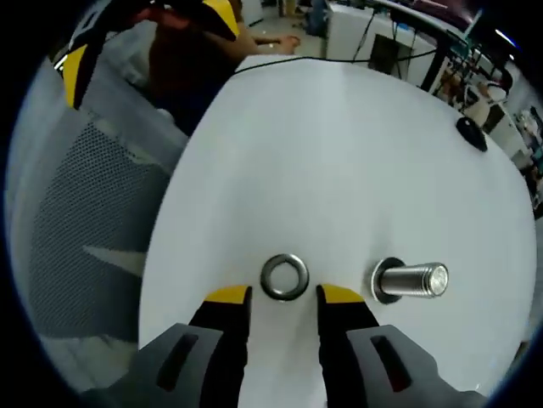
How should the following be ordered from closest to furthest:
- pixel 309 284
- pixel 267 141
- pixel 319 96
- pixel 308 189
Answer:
pixel 309 284 < pixel 308 189 < pixel 267 141 < pixel 319 96

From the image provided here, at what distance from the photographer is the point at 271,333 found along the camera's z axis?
111mm

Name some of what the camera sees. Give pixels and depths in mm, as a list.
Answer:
- steel washer (284,277): 126 mm
- upright steel bolt (413,281): 67 mm

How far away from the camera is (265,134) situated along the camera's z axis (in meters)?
0.175

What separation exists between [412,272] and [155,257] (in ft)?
0.648

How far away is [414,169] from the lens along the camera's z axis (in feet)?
0.504

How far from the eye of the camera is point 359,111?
185mm

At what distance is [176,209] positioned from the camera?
151 mm

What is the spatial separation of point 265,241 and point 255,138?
0.105 meters

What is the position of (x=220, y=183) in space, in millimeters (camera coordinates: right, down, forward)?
(-52, -22, 157)

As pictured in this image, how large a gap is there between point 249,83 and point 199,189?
0.576 ft

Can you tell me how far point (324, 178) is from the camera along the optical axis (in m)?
0.153

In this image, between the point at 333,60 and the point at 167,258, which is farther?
the point at 333,60

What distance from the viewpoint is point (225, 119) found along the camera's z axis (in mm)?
188

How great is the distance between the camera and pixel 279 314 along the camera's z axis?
11.6cm

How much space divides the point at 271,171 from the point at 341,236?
82 millimetres

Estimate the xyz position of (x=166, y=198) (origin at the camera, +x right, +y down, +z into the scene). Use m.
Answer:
(-0.111, -0.009, 0.156)

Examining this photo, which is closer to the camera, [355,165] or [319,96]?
[355,165]
